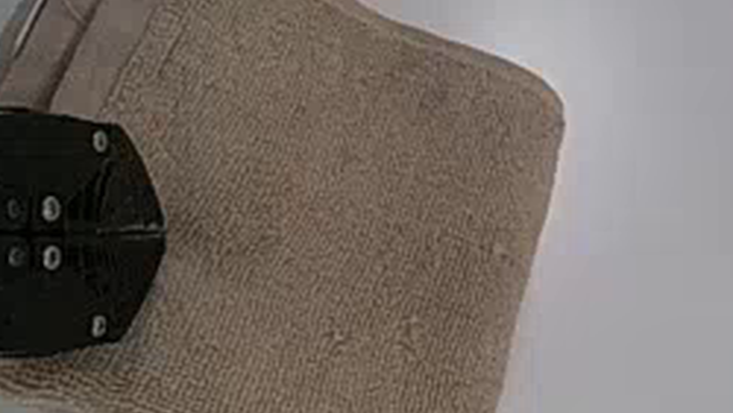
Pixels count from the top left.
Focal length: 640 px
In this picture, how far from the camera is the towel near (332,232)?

224 millimetres or so.

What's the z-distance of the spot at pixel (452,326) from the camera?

Somewhere near 223 millimetres.

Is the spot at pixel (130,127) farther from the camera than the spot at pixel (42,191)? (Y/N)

Y.

